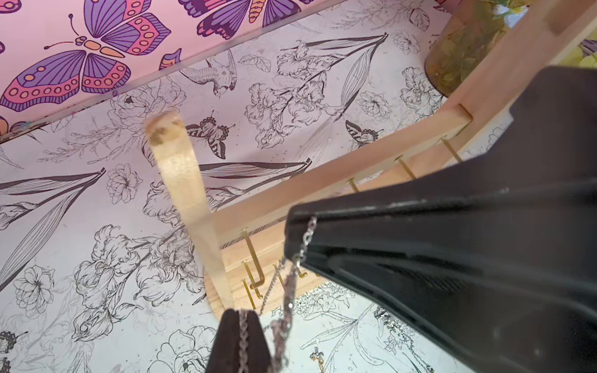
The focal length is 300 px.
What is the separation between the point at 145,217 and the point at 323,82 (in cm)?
38.7

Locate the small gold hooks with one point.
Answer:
(251, 248)

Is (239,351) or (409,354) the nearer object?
(239,351)

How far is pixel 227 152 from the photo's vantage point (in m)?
0.490

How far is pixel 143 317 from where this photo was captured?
38.6cm

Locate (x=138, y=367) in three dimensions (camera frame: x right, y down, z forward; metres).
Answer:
(-0.202, 0.213, 0.367)

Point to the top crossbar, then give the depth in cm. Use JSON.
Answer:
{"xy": [338, 170], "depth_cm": 20.9}

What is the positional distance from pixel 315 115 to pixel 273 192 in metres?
0.373

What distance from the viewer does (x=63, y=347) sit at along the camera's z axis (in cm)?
35.5

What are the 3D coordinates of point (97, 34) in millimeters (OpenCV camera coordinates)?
(-316, -225, 409)

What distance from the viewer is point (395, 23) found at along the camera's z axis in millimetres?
657

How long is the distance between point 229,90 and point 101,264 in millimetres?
341

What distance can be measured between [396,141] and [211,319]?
0.321m

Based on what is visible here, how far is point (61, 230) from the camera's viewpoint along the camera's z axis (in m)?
0.399

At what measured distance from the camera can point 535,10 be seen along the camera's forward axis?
0.596 feet

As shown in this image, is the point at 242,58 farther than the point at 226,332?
Yes

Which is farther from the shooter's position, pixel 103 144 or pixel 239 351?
pixel 103 144

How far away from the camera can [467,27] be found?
0.522m

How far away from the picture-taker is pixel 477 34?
515 mm
